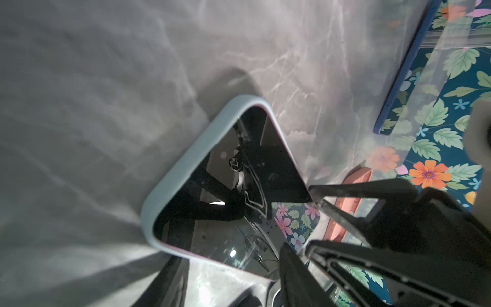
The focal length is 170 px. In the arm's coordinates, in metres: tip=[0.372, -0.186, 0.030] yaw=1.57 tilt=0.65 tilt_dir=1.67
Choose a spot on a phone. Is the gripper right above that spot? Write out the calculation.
Phone: at (215, 216)
Spot straight below the gripper: (225, 242)
Error right in the image ≈ -0.004 m
Error up in the image ≈ 0.019 m
Image right, in the arm's axes = (cos(yaw), sin(yaw)) = (cos(1.57), sin(1.57)) = (0.001, 1.000)
Image up, in the arm's axes = (-sin(yaw), cos(yaw)) = (-1.000, 0.001)
Move = error right * image right + error up * image up = -0.004 * (0.001, 1.000) + 0.019 * (-1.000, 0.001) = (-0.019, -0.004) m
New position = tip + move = (0.372, -0.186) + (-0.019, -0.004) = (0.353, -0.190) m
Distance to move = sqrt((-0.019)^2 + (-0.004)^2) = 0.019 m
Lined up (within 0.02 m)? 0.019 < 0.02, so yes
